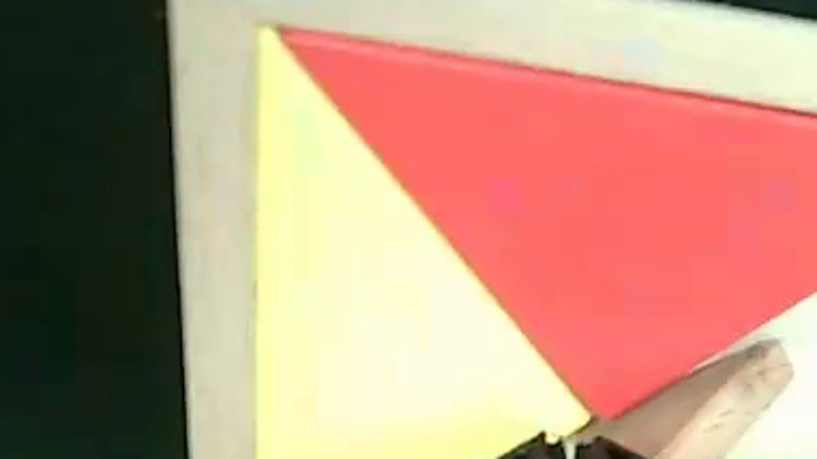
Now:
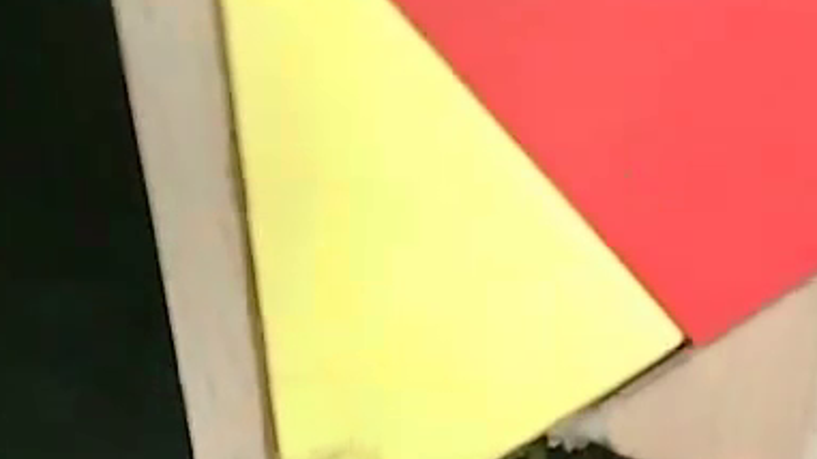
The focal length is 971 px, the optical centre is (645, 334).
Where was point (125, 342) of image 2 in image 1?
[139, 423]
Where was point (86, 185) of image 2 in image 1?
[123, 300]
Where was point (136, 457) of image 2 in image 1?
out of view
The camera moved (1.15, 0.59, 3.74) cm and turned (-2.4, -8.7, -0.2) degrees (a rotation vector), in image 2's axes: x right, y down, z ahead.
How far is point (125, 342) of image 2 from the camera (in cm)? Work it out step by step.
Match in image 1: (139, 423)
Lens distortion: small
Without the rotation = (139, 423) rotated by (2.4, 8.7, 0.2) degrees = (315, 376)
Disparity in x = 315 - 125 = 190 px
Pixels from centre = 315 - 645 = -330 px
Depth = (focal length · move right - pixels from centre · move ahead) / disparity = (971 · 1.15 - (-330) · 3.74) / 190 = (1116.65 - (-1234.2)) / 190 = 2350.85 / 190 = 12.4 cm
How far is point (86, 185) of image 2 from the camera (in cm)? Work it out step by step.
Match in image 1: (123, 300)
Lens distortion: small
Without the rotation = (123, 300) rotated by (2.4, 8.7, 0.2) degrees = (299, 261)
Disparity in x = 299 - 86 = 213 px
Pixels from centre = 299 - 645 = -346 px
Depth = (focal length · move right - pixels from centre · move ahead) / disparity = (971 · 1.15 - (-346) · 3.74) / 213 = (1116.65 - (-1294.04)) / 213 = 2410.69 / 213 = 11.3 cm
